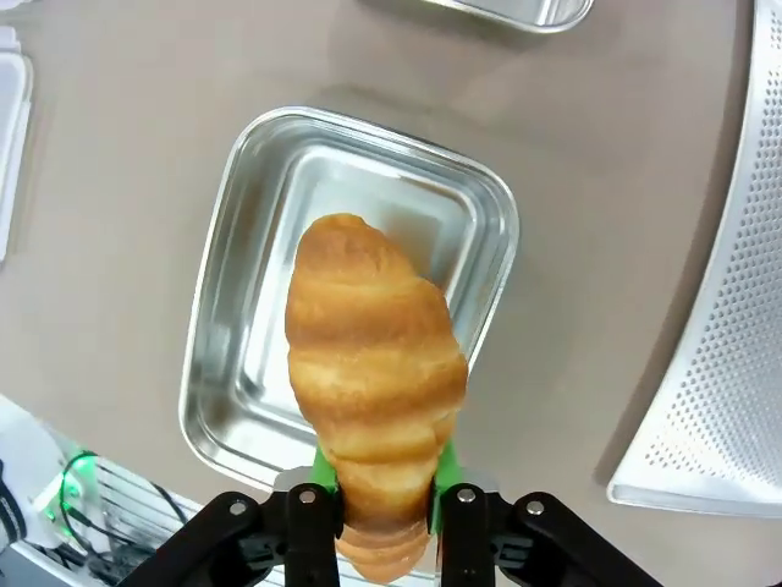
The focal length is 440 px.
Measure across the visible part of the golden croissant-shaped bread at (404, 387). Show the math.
True span ≈ 4.4 cm
Edges: (302, 413), (467, 372)
Apparent span = √((467 − 302)² + (413 − 372)²) = 170 px
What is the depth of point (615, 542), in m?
0.28
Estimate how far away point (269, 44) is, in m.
0.21
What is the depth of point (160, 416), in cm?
27.6
